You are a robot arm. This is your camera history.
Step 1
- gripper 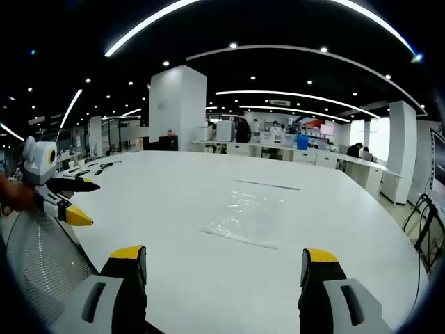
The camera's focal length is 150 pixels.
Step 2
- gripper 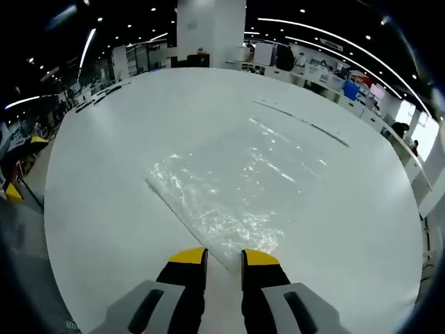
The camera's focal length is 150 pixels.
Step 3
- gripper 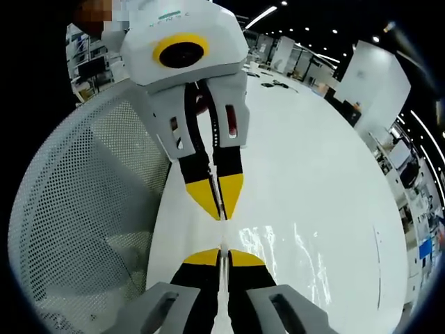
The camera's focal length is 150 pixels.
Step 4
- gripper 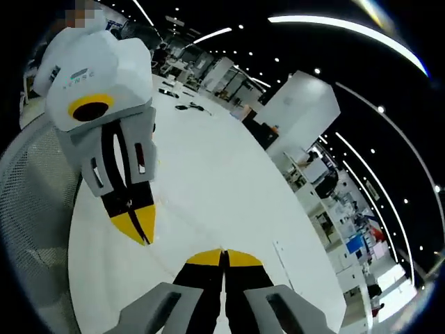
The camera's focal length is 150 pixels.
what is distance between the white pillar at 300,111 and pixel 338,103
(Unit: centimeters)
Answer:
127.1 centimetres
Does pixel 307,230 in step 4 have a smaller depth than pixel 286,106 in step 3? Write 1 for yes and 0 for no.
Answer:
0
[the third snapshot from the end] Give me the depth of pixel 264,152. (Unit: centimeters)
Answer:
22.1 centimetres
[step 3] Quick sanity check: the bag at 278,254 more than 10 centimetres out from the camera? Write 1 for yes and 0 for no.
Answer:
1
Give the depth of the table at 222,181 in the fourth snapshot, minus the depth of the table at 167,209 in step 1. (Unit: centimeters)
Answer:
15.0 centimetres
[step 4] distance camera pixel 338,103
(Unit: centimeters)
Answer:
233.9 centimetres
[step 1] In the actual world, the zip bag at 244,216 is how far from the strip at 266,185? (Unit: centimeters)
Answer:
26.6 centimetres
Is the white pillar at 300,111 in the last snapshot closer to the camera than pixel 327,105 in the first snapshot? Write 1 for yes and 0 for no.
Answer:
1
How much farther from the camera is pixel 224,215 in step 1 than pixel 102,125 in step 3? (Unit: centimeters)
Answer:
24.3 centimetres
